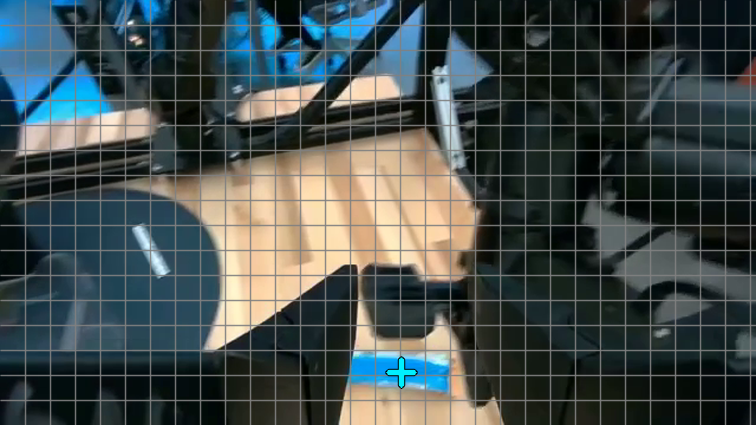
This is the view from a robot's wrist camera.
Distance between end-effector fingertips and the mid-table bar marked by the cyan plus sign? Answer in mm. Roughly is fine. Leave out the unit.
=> 286
